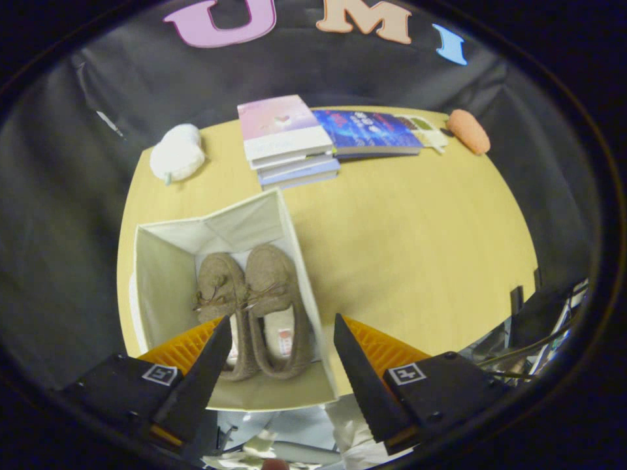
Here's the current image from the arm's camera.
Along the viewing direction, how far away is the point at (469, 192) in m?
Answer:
0.460 meters
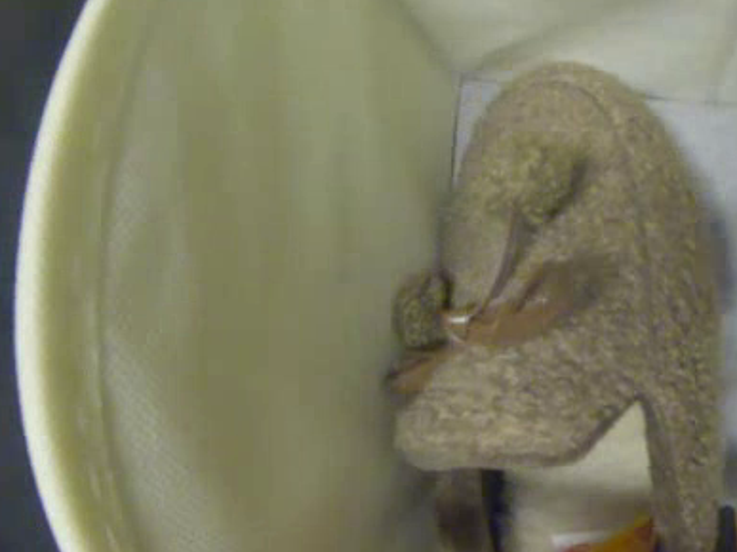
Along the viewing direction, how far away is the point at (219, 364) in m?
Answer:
0.114 meters
